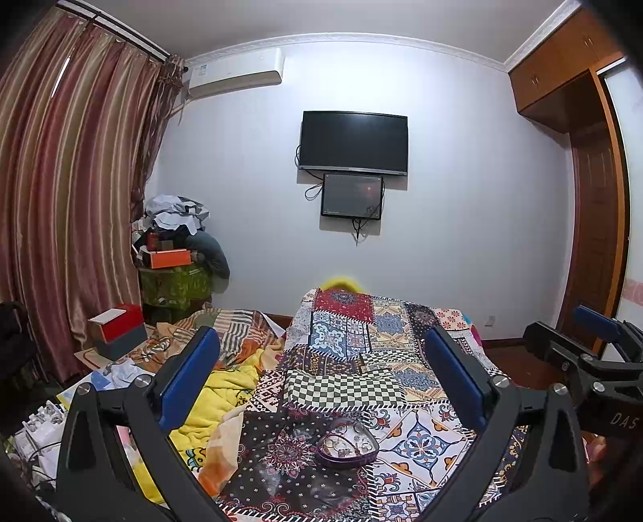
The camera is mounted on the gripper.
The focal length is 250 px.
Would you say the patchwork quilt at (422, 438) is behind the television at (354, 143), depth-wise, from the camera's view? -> no
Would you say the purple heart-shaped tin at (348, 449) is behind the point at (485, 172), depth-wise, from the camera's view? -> no
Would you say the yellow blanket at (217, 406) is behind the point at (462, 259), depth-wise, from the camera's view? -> no
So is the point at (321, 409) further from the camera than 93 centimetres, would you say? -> no
